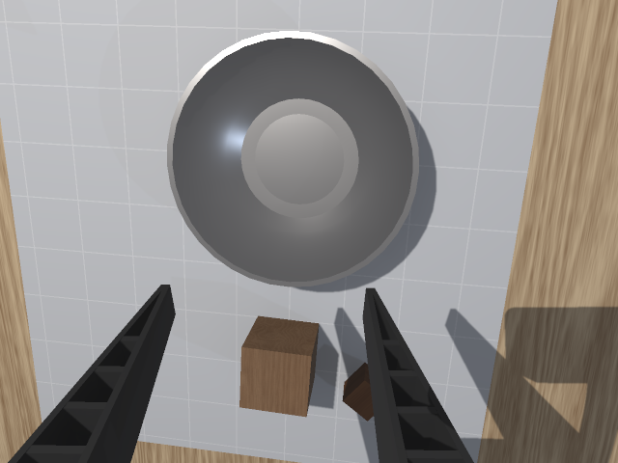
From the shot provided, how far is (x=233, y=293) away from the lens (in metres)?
0.30

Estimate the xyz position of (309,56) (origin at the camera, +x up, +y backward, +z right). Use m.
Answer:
(0.088, -0.231, 0.000)

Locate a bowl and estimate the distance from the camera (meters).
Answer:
[293,158], 0.267 meters

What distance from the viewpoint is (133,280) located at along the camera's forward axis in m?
0.31

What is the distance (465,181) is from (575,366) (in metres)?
0.14

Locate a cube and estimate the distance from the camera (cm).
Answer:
(278, 366), 26.3 cm

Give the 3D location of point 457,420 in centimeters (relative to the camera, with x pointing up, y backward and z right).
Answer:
(-12.5, -30.4, 9.8)

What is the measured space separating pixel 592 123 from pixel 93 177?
294 mm

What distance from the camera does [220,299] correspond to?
30.2 cm

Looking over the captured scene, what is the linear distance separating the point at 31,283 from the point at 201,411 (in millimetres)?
149

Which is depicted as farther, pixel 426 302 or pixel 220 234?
pixel 426 302

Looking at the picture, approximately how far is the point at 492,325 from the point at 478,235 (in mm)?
59

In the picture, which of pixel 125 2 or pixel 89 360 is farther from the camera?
pixel 89 360

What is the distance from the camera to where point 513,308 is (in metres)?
0.28

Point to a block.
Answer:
[359,393]

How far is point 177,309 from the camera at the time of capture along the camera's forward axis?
1.012 feet

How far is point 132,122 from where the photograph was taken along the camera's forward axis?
0.28 metres

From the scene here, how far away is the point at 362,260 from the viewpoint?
24.2 centimetres

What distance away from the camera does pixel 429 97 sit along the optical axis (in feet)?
0.83

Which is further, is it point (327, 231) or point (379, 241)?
point (327, 231)
